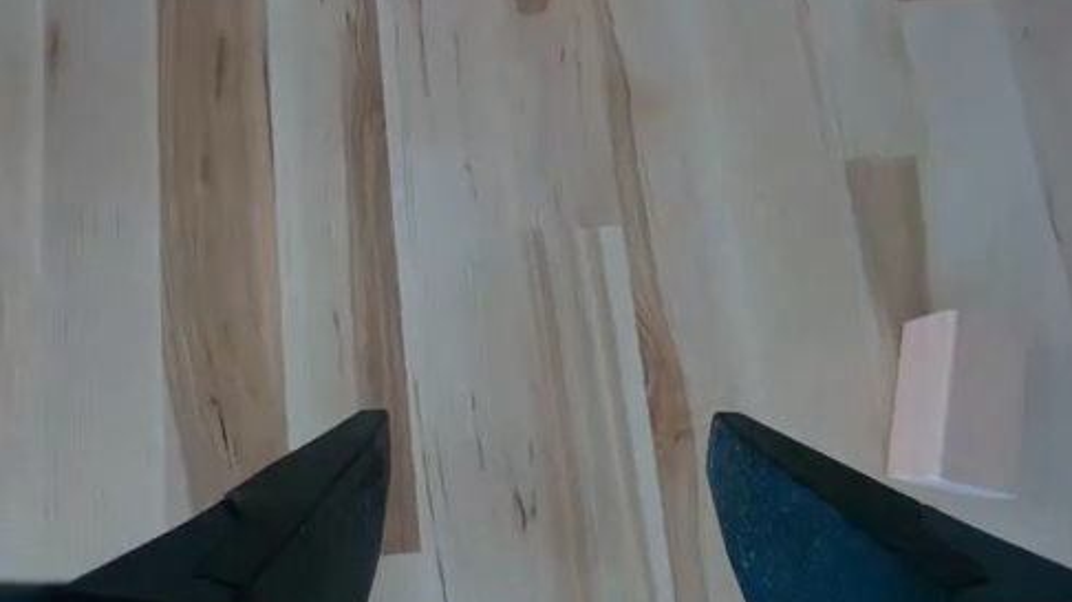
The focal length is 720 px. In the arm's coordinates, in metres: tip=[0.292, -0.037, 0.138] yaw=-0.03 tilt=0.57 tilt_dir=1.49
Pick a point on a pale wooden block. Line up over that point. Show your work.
Pale wooden block: pixel (956, 439)
Going straight down, the gripper lands at: (513, 468)
Error right in the picture ≈ 0.146 m
Error up in the picture ≈ 0.008 m
Picture right, in the arm's axes = (cos(yaw), sin(yaw)) = (cos(-0.03), sin(-0.03)) = (1.000, -0.030)
Picture up, in the arm's axes = (-sin(yaw), cos(yaw)) = (0.030, 1.000)
Move = error right × picture right + error up × picture up = 0.146 × (1.000, -0.030) + 0.008 × (0.030, 1.000) = (0.146, 0.004) m
Goal = tip + move = (0.292, -0.037) + (0.146, 0.004) = (0.438, -0.033) m
Distance to move = √(0.146² + 0.004²) = 0.146 m
Lined up already (within 0.02 m)? 0.146 ≥ 0.02, so no
